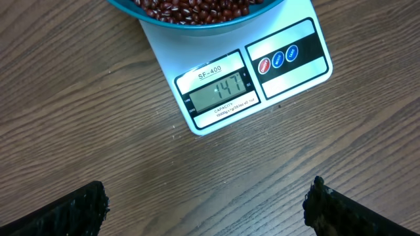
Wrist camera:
Prompt: In the direction the gripper is pointing, how far off is the grey display seen at (219, 89)? Reply in plain English.
Response: Looks like 12.6 cm.

Prompt: sideways and vertical correction to aim the gripper at the grey display seen at (219, 89)? Reply in plain English.
Response: It needs 0.8 cm right and 0.6 cm up.

